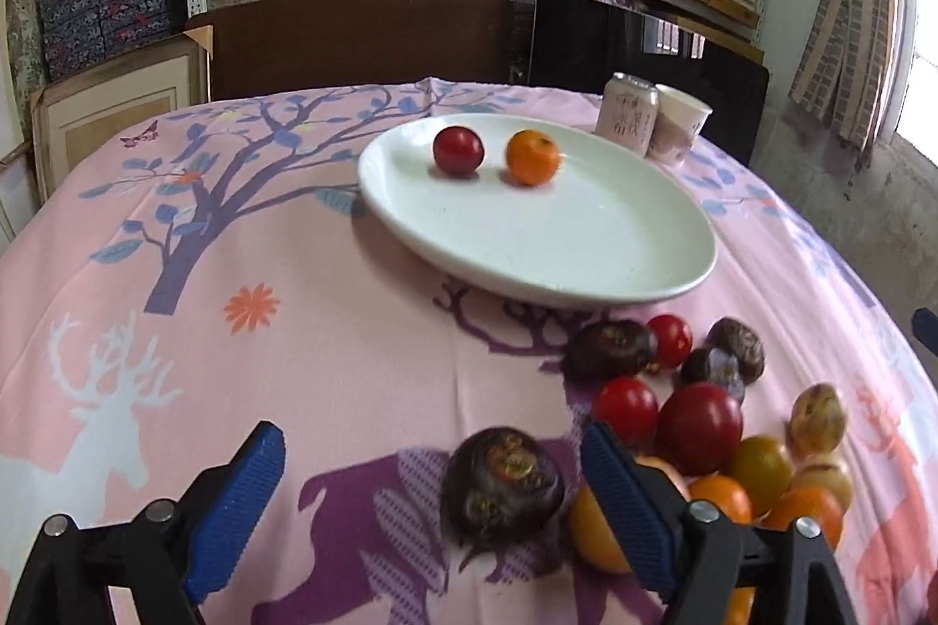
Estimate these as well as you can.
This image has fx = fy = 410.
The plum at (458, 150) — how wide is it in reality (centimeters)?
Just about 3.9 cm.

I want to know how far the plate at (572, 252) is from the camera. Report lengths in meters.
Roughly 0.252 m from the viewpoint.

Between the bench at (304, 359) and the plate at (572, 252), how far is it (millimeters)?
Close to 175 mm.

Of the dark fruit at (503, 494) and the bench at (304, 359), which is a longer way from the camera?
That's the bench.

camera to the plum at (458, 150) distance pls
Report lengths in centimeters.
Roughly 28.7 cm.

